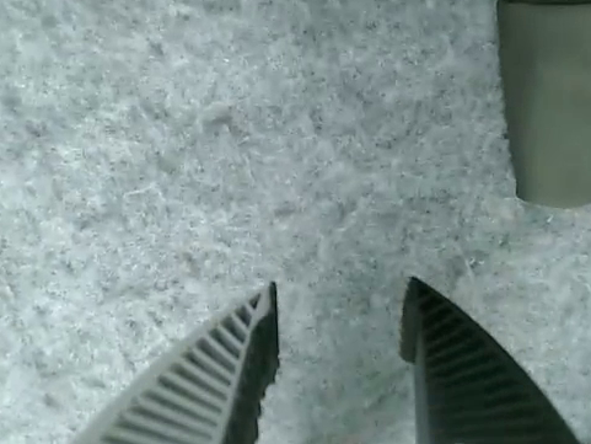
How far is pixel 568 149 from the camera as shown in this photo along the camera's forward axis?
0.633 feet

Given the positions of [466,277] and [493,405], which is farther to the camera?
[466,277]

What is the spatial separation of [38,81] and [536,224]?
7.17 inches

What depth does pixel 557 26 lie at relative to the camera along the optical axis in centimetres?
17.5

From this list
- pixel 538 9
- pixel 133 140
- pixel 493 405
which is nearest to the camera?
pixel 493 405

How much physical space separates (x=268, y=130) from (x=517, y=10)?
9.0 centimetres

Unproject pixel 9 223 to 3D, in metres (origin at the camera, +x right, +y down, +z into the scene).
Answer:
(-0.103, 0.000, 0.207)

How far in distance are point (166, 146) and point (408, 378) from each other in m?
0.140

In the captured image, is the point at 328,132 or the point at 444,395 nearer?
the point at 444,395

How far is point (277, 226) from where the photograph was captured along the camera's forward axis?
20.8cm

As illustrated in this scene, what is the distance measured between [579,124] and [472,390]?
0.134 meters

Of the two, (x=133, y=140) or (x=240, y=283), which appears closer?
(x=133, y=140)

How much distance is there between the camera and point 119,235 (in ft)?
0.686

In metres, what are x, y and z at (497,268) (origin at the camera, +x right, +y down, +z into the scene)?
(0.079, 0.018, 0.215)

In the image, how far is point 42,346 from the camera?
231 mm

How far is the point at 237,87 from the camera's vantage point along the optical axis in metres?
0.185

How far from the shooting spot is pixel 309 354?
0.233 metres

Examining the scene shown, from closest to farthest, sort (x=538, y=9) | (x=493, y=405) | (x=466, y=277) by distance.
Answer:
(x=493, y=405) < (x=538, y=9) < (x=466, y=277)

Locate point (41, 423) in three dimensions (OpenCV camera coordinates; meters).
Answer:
(-0.110, 0.087, 0.250)

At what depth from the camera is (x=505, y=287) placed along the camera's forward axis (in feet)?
0.718

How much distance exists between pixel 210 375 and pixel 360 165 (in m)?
0.115

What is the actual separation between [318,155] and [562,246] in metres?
0.102

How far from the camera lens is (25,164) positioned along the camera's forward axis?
198mm
